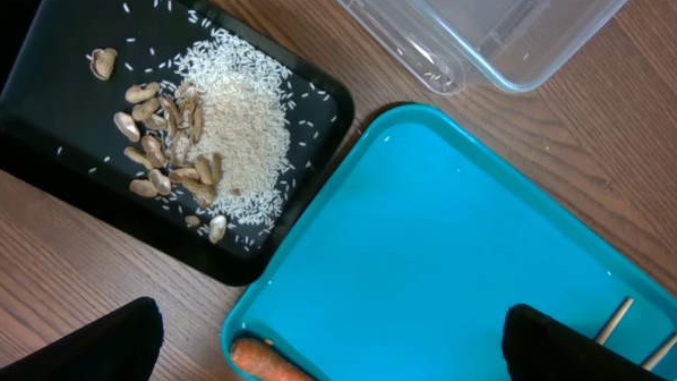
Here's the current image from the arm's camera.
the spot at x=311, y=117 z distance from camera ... 31.2 centimeters
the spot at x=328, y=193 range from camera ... 32.3 centimeters
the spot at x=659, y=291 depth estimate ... 35.7 centimeters
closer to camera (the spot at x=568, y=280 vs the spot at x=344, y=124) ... The spot at x=344, y=124
